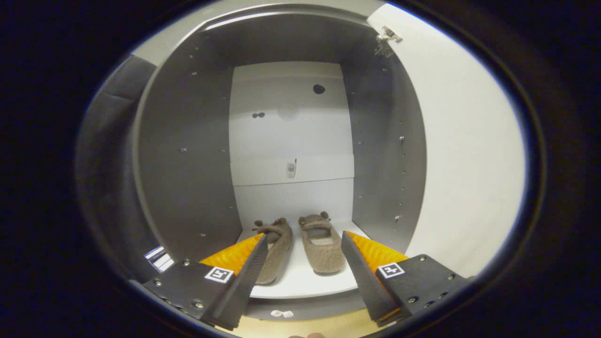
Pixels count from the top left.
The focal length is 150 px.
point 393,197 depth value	252 mm
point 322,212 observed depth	434 mm
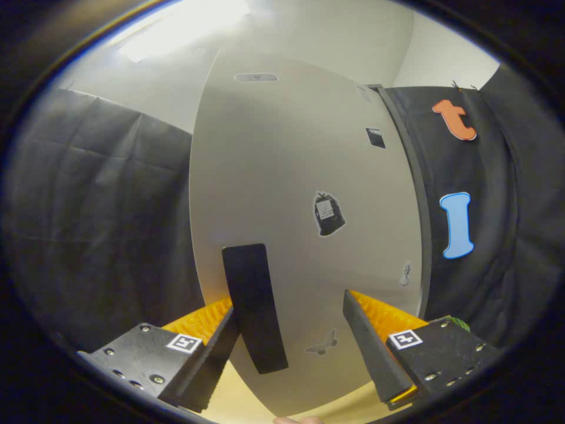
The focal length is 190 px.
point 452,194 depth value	595 mm
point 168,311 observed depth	643 mm
